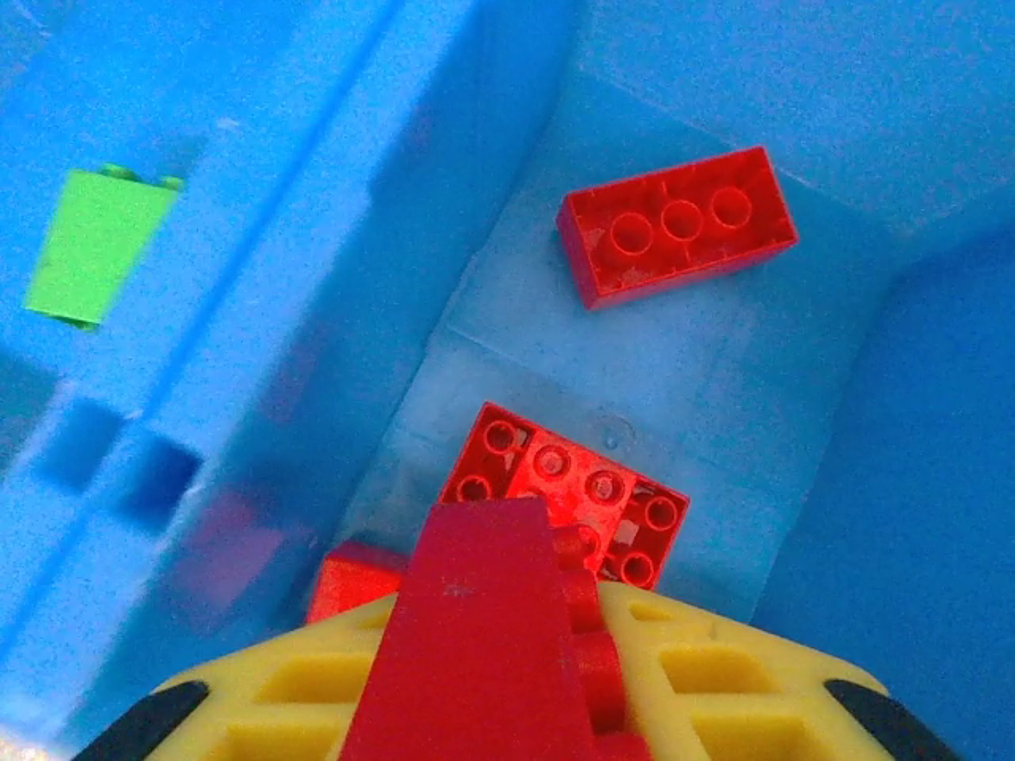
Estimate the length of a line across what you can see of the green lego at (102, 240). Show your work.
Physical size ≈ 4.3 cm
Opposite edges: (71, 324), (128, 171)
Size in pixels = sqrt((128 - 71)^2 + (324 - 171)^2) = 163 px
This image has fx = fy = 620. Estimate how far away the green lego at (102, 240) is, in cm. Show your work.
Depth = focal length * physical size / size in pixels = 620 * 4.3 / 163 = 16.4 cm
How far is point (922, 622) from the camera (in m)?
0.131
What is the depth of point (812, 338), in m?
0.203
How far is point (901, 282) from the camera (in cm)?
20.0
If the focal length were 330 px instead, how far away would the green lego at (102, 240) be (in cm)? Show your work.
Depth = focal length * physical size / size in pixels = 330 * 4.3 / 163 = 8.7 cm
